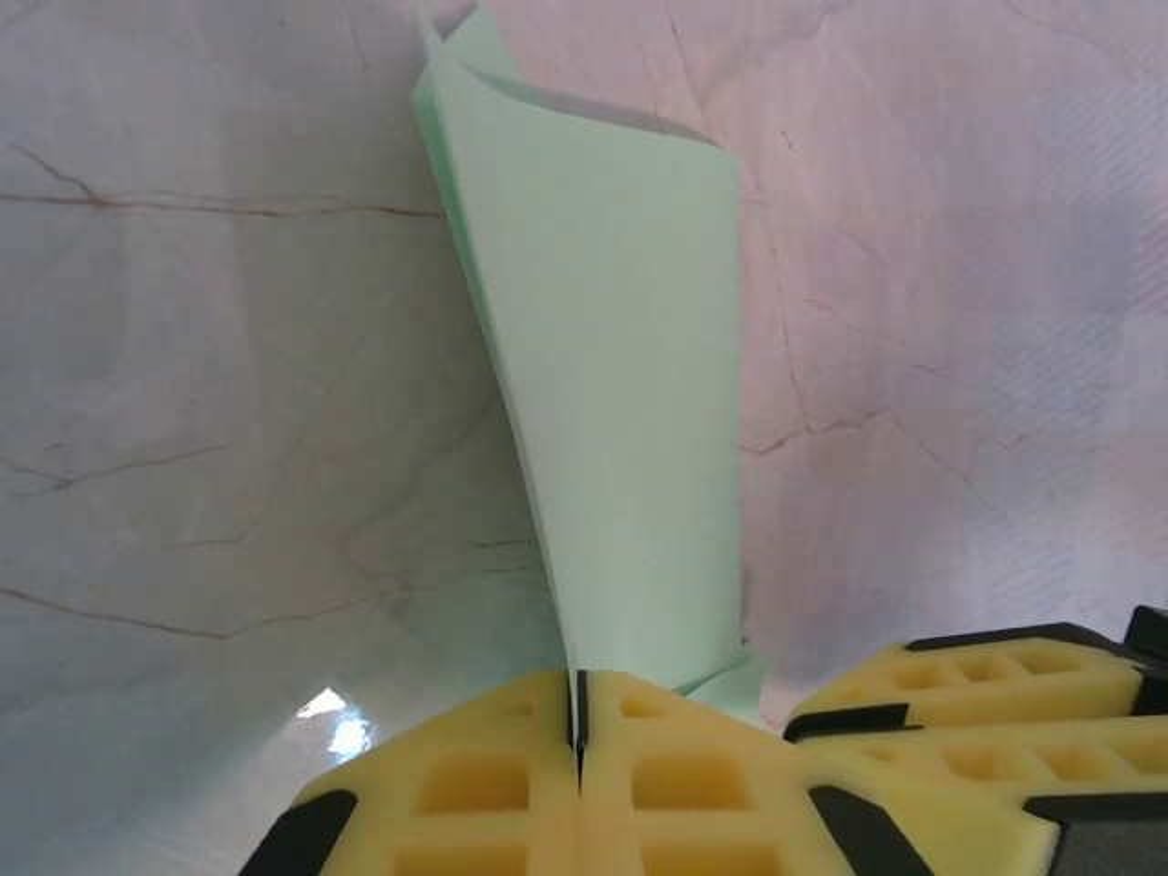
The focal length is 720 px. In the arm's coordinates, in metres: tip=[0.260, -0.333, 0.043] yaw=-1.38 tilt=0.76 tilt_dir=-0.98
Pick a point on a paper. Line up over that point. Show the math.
Paper: pixel (597, 229)
Spot straight below the gripper: (471, 645)
Offset right in the picture ~ 0.024 m
Offset up in the picture ~ 0.064 m
Picture right, in the arm's axes = (cos(yaw), sin(yaw)) = (cos(-1.38), sin(-1.38)) = (0.190, -0.982)
Picture up, in the arm's axes = (-sin(yaw), cos(yaw)) = (0.982, 0.190)
Move = offset right * picture right + offset up * picture up = 0.024 * (0.190, -0.982) + 0.064 * (0.982, 0.190) = (0.067, -0.011) m
New position = tip + move = (0.260, -0.333) + (0.067, -0.011) = (0.327, -0.344) m
Length of the move = sqrt(0.067**2 + (-0.011)**2) = 0.068 m
Lined up before moving (within 0.02 m)? 0.068 >= 0.02, so no
